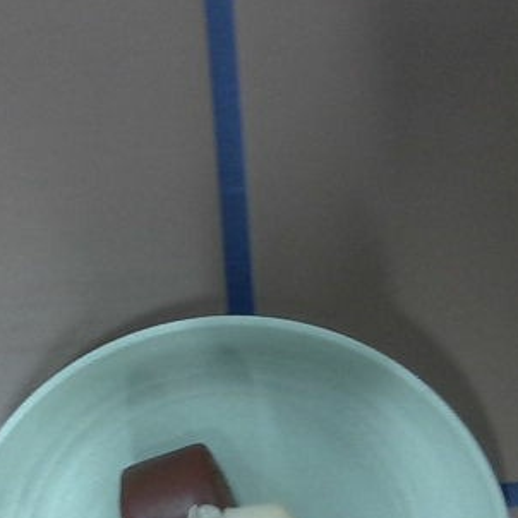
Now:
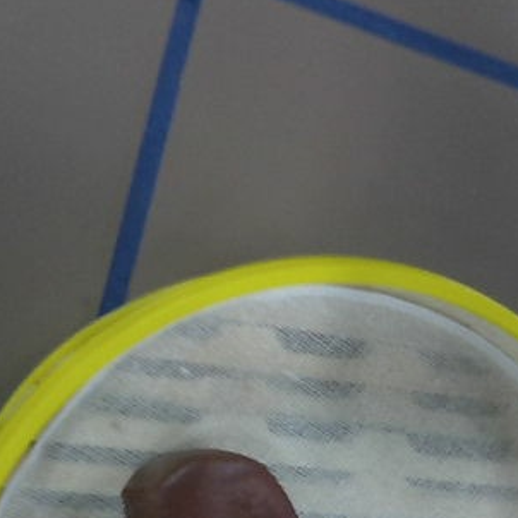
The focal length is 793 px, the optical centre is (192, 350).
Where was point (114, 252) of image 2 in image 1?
out of view
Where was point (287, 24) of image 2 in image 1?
out of view
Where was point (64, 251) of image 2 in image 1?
out of view
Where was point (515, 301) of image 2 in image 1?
out of view
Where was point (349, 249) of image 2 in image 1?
out of view
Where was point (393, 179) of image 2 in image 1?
out of view
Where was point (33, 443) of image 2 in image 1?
out of view
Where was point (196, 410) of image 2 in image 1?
out of view
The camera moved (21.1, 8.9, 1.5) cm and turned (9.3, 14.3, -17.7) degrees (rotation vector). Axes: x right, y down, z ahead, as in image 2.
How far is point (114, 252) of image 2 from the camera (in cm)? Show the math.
Match in image 1: out of view, so can't triangulate
Depth ≈ 32.2 cm
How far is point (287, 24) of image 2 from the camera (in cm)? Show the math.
Match in image 1: out of view, so can't triangulate
Depth ≈ 33.5 cm
